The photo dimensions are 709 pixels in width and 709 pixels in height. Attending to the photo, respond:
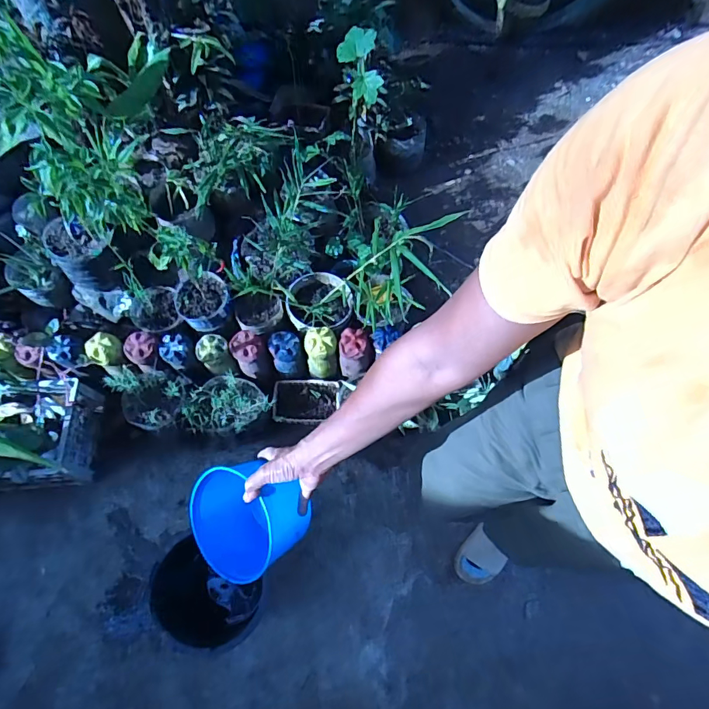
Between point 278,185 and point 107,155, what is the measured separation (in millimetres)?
481

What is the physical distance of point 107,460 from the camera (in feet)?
4.398

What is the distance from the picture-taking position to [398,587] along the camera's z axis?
1.187 m

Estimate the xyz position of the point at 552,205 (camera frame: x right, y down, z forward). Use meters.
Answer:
(0.113, -0.085, 0.250)

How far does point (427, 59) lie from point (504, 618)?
2275 millimetres

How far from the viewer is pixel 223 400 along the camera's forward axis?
3.983ft

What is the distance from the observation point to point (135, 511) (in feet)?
4.253

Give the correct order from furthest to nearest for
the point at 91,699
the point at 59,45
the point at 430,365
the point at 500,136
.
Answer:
the point at 500,136, the point at 59,45, the point at 91,699, the point at 430,365

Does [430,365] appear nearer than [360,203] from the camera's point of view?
Yes

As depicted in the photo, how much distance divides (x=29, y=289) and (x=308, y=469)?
127.3 centimetres

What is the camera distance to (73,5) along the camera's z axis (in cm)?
118.9

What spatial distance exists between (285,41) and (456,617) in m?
1.921

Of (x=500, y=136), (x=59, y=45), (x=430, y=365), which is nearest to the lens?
(x=430, y=365)

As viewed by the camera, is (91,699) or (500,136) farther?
(500,136)

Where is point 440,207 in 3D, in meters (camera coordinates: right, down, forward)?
(0.341, -0.585, 1.744)

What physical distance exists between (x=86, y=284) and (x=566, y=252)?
1.431m

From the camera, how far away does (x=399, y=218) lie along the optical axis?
4.830ft

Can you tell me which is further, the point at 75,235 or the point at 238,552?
the point at 75,235

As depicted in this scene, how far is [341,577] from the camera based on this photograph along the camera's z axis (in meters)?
1.190

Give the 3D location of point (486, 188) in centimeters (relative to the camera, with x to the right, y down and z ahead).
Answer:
(53.8, -67.6, 178.8)

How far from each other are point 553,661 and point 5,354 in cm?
172.5

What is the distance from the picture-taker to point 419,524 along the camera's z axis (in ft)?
4.087

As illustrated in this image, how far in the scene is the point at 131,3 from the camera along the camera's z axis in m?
1.195
